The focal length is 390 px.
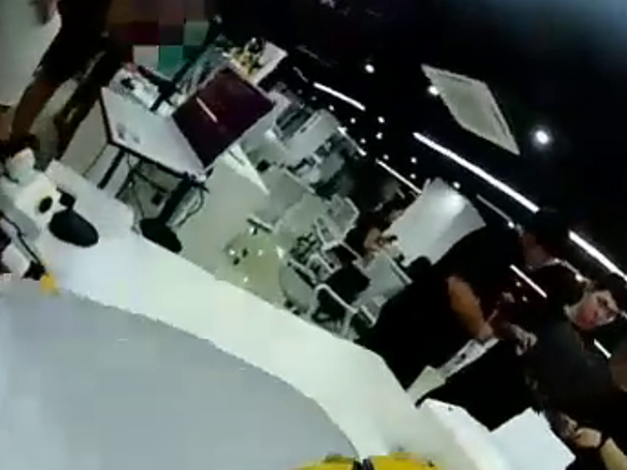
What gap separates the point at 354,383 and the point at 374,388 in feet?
0.304

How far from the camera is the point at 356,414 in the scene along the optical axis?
2.617 feet

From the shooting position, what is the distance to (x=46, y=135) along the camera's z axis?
7.379 feet

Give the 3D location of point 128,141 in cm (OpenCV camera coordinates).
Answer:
(-38.7, -20.4, 72.3)

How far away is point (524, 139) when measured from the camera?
325.7 cm

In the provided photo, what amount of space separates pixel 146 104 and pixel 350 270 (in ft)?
5.258

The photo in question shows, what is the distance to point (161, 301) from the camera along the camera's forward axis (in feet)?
2.077

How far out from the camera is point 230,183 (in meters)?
2.201

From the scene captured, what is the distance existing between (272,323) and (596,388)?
44.86 inches

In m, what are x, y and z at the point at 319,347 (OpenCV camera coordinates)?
(0.014, 0.294, 0.981)

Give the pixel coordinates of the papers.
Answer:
[124, 427]

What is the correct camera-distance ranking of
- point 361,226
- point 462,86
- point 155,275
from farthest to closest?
1. point 361,226
2. point 462,86
3. point 155,275

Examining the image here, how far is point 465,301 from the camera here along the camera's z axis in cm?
136.2

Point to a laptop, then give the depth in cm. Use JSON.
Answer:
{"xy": [215, 117], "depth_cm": 94.3}

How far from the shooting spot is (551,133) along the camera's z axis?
2898mm

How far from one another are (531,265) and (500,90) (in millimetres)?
2077

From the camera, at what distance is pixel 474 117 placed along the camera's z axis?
327.6 cm

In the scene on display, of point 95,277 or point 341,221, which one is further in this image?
point 341,221

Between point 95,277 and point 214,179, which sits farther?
point 214,179
